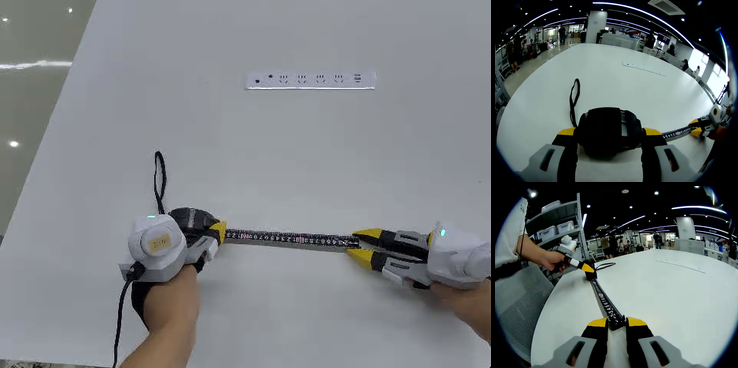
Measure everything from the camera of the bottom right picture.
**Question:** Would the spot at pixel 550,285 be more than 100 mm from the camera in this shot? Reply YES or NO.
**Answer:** YES

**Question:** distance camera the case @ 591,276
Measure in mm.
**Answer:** In camera coordinates, the case @ 591,276 has a depth of 315 mm.

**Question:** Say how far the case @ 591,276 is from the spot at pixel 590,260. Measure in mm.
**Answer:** The direct distance between the case @ 591,276 and the spot at pixel 590,260 works out to 65 mm.

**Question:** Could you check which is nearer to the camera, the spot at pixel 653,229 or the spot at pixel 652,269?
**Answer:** Comparing the spot at pixel 653,229 and the spot at pixel 652,269, the smaller distance from the camera belongs to the spot at pixel 652,269.

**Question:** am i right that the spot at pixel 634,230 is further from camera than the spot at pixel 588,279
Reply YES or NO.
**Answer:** YES

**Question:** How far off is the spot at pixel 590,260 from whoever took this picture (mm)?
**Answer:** From the viewpoint of this photo, the spot at pixel 590,260 is 324 mm away.

